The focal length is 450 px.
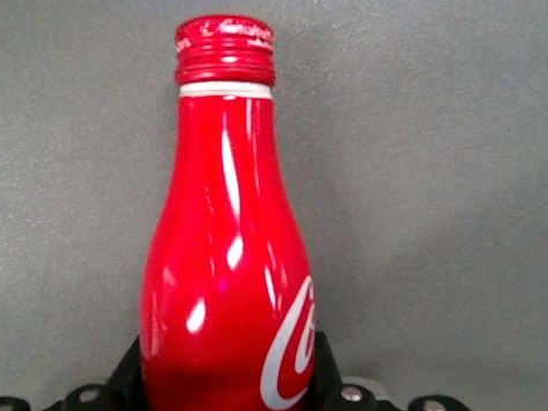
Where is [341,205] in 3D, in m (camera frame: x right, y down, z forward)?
(0.023, 0.000, 0.156)

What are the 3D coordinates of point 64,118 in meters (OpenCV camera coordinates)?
(-0.072, -0.030, 0.150)

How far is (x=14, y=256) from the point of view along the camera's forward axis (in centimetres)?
15.4

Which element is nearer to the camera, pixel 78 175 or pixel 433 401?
pixel 433 401

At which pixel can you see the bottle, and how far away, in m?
(227, 282), 0.110 m

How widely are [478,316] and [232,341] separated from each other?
9.8 cm

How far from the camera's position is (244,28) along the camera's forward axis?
0.376 feet

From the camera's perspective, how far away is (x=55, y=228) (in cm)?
15.4

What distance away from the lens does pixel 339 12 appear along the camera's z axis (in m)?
0.150

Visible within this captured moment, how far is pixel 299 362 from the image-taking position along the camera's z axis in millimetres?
119

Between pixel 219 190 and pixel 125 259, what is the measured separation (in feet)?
0.199

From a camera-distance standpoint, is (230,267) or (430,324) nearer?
(230,267)

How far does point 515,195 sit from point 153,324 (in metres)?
0.127

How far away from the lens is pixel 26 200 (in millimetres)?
152

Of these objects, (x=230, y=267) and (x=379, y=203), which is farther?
(x=379, y=203)

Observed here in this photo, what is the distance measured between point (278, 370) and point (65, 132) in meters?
0.105

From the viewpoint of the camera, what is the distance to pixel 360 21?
0.151m

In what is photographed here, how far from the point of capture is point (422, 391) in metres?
0.163
